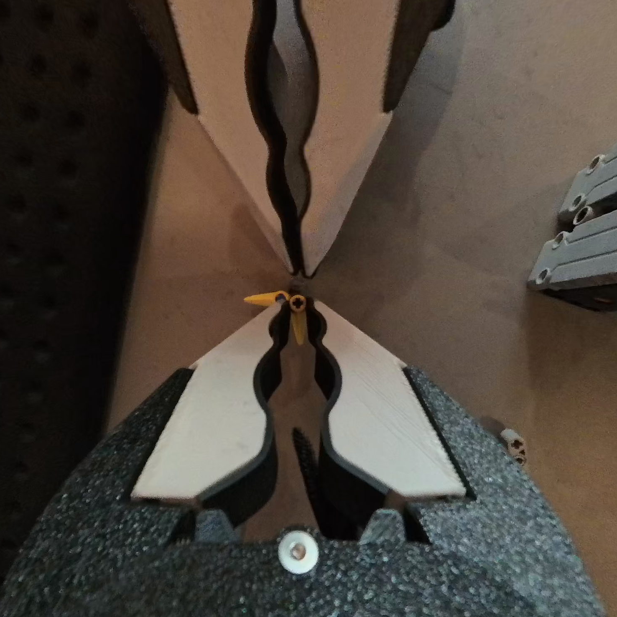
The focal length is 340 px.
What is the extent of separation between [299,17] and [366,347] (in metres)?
0.088

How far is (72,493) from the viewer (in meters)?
0.060

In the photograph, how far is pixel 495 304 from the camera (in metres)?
0.161

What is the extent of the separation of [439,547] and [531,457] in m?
0.138

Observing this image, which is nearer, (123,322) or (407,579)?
(407,579)

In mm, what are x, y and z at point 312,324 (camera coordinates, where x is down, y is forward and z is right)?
(7, 126, 2)

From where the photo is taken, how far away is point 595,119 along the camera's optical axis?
6.24 inches

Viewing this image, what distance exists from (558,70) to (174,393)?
8.11 inches

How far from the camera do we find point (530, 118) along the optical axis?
0.531 ft

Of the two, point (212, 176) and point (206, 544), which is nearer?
point (206, 544)

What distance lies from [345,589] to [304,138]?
0.360ft

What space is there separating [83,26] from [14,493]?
0.230 meters

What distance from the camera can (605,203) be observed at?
132 mm

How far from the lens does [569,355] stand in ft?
0.512

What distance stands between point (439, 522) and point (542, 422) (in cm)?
13.4

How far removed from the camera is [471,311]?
162 mm

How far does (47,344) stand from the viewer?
0.164 m

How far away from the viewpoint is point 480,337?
16.1 centimetres

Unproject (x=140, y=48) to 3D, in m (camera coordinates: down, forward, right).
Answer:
(-0.119, 0.168, -0.079)

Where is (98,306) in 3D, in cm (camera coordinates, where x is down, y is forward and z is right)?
(0.1, 17.0, -10.7)
